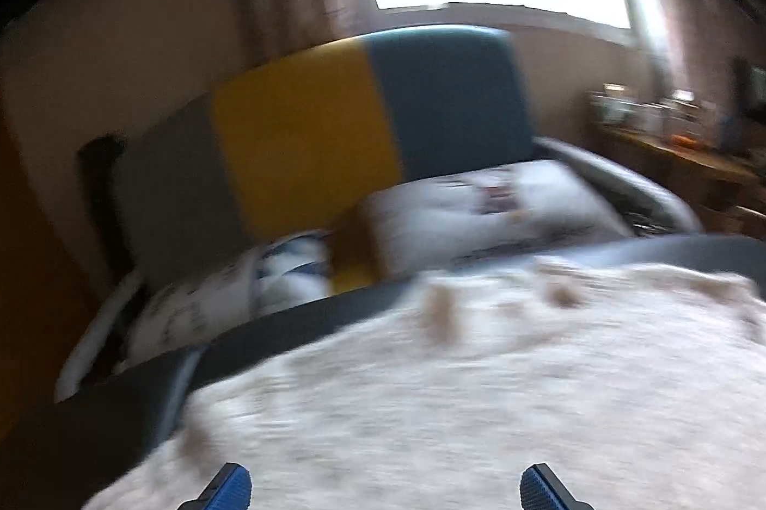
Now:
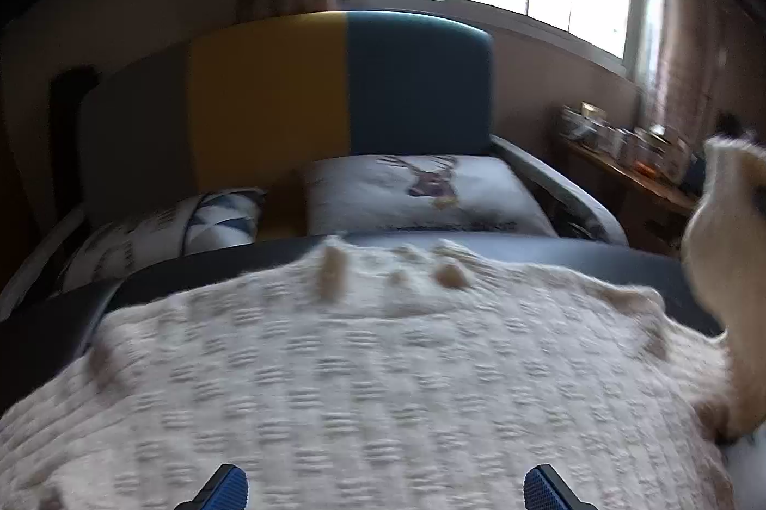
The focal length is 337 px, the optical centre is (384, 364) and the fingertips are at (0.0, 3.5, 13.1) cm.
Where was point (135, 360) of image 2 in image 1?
[239, 441]
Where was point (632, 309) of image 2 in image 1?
[728, 297]
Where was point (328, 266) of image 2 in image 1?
[439, 307]
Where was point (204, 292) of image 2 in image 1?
[309, 353]
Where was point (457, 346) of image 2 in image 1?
[583, 368]
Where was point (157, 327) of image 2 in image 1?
[259, 400]
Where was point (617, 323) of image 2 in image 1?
[719, 315]
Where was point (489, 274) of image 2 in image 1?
[597, 286]
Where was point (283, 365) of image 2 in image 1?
[414, 423]
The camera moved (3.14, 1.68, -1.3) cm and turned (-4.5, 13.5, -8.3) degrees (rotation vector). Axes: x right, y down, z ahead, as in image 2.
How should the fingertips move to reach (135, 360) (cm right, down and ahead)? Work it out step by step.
Match in image 1: (239, 441)
Lens distortion: too large to triangulate
Depth: about 18.3 cm
Right of the camera: about -17.0 cm
Down from the camera: about -0.3 cm
Offset = (right, down, depth) - fingertips = (-17.0, -0.3, 18.3) - (0.0, 3.5, 13.1) = (-17.0, -3.8, 5.2) cm
Between the fingers? no
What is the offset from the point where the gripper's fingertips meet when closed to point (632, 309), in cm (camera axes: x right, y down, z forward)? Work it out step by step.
Match in image 1: (728, 297)
Lens distortion: too large to triangulate
Depth: about 24.4 cm
Right of the camera: about 22.7 cm
Down from the camera: about -5.1 cm
Offset = (right, down, depth) - fingertips = (22.7, -5.1, 24.4) - (0.0, 3.5, 13.1) = (22.7, -8.6, 11.3) cm
Between the fingers? no
